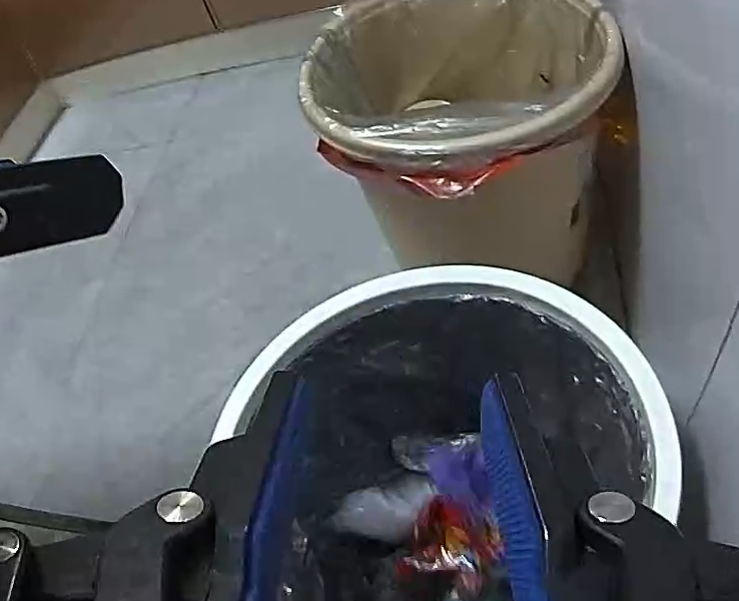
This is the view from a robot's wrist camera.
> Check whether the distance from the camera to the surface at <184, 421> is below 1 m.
Yes
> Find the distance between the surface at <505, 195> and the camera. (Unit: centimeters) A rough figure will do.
45
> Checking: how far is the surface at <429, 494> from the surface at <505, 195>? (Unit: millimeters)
226
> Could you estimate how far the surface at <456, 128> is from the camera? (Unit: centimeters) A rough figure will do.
41
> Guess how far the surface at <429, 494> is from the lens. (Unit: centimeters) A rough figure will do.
42
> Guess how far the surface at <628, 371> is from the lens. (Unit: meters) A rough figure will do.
0.29
